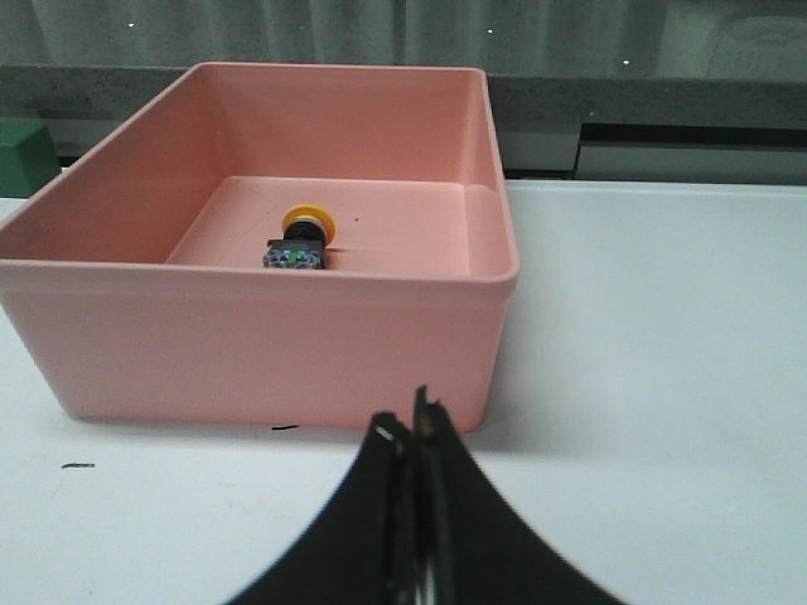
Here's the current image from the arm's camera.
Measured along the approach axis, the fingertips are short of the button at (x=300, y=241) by 30 centimeters.
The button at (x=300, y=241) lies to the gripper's left.
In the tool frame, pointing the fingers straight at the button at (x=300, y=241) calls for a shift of 7 centimeters left and 5 centimeters down.
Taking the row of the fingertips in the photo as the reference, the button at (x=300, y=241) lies above it.
